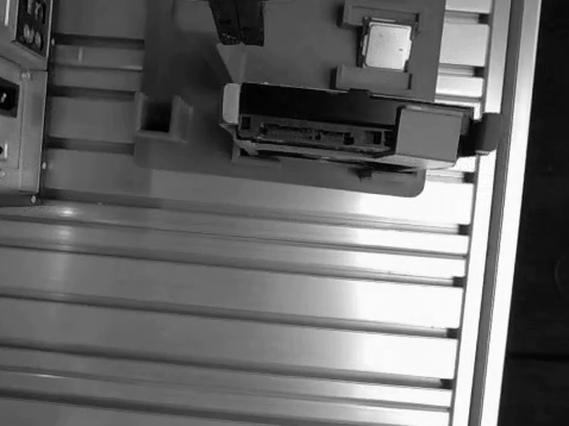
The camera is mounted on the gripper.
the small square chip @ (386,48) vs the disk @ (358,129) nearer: disk
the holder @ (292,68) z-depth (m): 0.345
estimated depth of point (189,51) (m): 0.345
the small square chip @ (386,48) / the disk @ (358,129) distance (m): 0.163
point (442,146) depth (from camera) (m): 0.198
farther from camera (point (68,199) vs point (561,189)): point (561,189)
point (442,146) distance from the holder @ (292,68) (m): 0.177
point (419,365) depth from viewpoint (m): 0.362
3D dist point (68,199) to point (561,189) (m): 1.193
